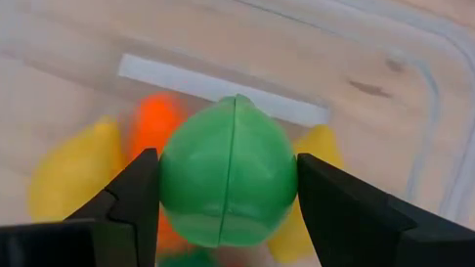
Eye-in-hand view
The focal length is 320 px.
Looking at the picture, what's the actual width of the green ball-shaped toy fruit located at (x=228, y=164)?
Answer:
Close to 48 mm.
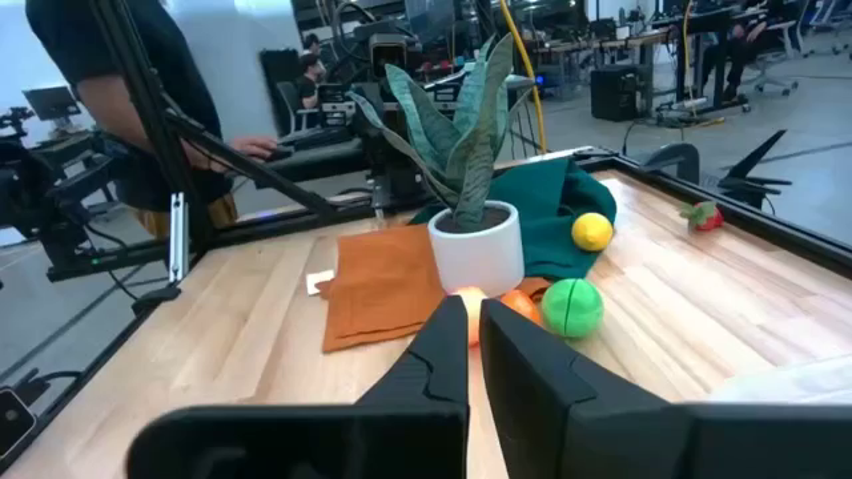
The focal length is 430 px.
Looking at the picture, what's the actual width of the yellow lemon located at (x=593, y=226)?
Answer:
Close to 43 mm.
